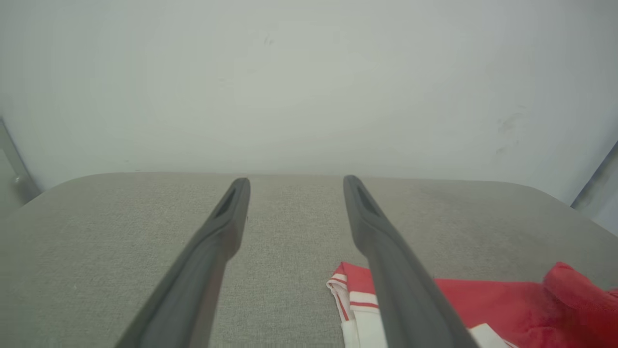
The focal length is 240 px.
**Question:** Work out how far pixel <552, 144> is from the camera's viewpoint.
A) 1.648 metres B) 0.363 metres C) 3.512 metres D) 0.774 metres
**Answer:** D

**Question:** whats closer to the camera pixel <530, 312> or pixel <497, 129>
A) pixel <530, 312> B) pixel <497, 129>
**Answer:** A

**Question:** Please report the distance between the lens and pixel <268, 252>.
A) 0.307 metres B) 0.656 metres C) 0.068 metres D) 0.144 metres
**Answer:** A

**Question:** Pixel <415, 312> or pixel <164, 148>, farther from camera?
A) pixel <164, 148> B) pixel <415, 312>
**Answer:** A

